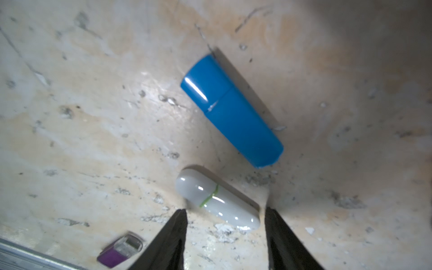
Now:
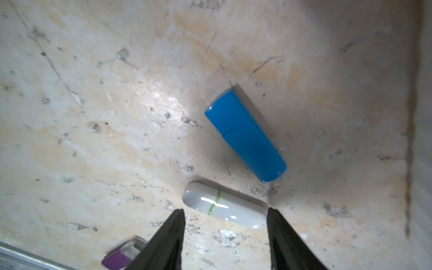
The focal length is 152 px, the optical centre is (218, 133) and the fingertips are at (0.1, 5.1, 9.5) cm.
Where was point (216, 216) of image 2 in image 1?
[210, 209]
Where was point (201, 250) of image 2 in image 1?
[198, 245]
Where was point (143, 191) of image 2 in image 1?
[128, 182]
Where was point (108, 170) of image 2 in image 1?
[89, 161]
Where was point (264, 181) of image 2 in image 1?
[259, 168]
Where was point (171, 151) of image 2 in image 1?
[152, 136]
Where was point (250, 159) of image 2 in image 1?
[240, 142]
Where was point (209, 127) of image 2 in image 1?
[190, 105]
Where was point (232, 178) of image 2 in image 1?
[223, 165]
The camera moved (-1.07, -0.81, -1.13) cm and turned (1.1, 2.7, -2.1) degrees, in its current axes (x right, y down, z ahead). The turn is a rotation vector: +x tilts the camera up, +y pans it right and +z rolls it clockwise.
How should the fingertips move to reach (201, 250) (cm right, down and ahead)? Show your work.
In image 1: (198, 245)
Lens distortion: small
Without the rotation = (198, 245) rotated by (-1.1, -2.7, 2.1) degrees = (186, 250)
Disparity in x = 186 - 201 = -15 px
Pixels from centre = 186 - 218 = -32 px
Depth = (focal length * move right - pixels from centre * move ahead) / disparity = (152 * (-1.07) - (-32) * (-1.13)) / (-15) = (-162.64 - 36.16) / (-15) = -198.8 / (-15) = 13.3 cm
Right of the camera: about -1.5 cm
Down from the camera: about 9.6 cm
Offset = (right, down, depth) - fingertips = (-1.5, 9.6, 13.3) - (0.1, 5.1, 9.5) = (-1.6, 4.5, 3.8) cm
Between the fingers? no
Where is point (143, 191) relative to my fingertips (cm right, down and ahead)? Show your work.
In image 1: (128, 182)
Lens distortion: small
Without the rotation = (128, 182) rotated by (-1.1, -2.7, 2.1) degrees = (116, 183)
Disparity in x = 116 - 143 = -27 px
Pixels from centre = 116 - 218 = -102 px
Depth = (focal length * move right - pixels from centre * move ahead) / disparity = (152 * (-1.07) - (-102) * (-1.13)) / (-27) = (-162.64 - 115.26) / (-27) = -277.9 / (-27) = 10.3 cm
Right of the camera: about -5.2 cm
Down from the camera: about 3.7 cm
Offset = (right, down, depth) - fingertips = (-5.2, 3.7, 10.3) - (0.1, 5.1, 9.5) = (-5.3, -1.4, 0.8) cm
Between the fingers? no
